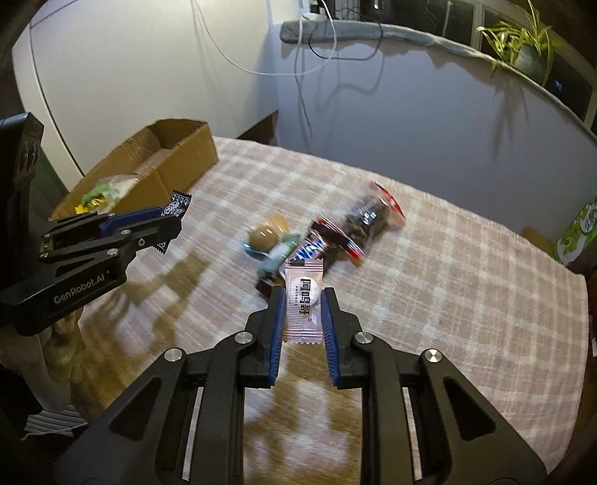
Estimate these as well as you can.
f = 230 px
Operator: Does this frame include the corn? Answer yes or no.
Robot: no
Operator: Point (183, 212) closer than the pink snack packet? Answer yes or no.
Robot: no
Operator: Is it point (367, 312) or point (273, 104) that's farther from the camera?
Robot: point (273, 104)
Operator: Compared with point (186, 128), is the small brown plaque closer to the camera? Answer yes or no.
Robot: can't see any small brown plaque
